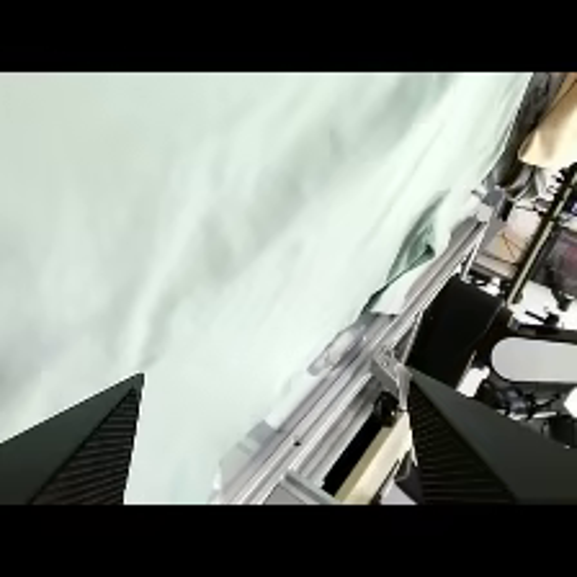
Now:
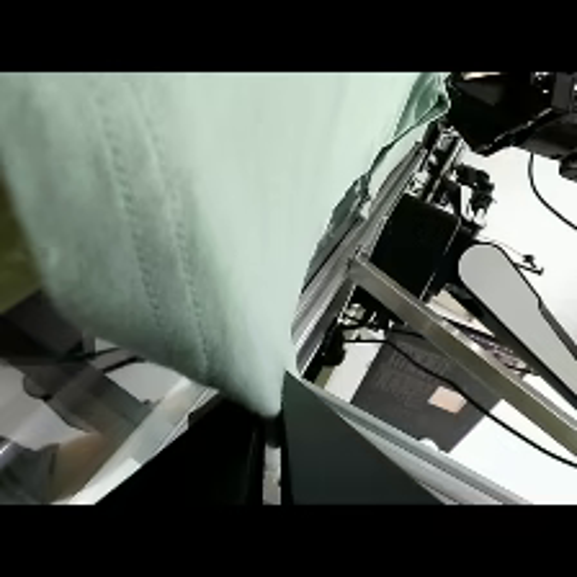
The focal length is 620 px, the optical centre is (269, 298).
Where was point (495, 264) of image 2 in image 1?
[517, 348]
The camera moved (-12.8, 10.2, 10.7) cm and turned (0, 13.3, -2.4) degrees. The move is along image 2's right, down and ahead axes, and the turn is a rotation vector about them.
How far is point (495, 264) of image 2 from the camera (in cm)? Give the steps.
Same point in image 1: (517, 348)
Lens distortion: small
With the camera's turn undone = (517, 348) rotated by (0, -13.3, 2.4) degrees = (360, 352)
Disparity in x = 360 - 495 = -135 px
Pixels from centre = 360 - 269 = 91 px
Depth = (focal length * move right - pixels from centre * move ahead) / disparity = (620 * (-12.8) - 91 * 10.7) / (-135) = (-7936 - 973.7) / (-135) = -8909.7 / (-135) = 66.0 cm
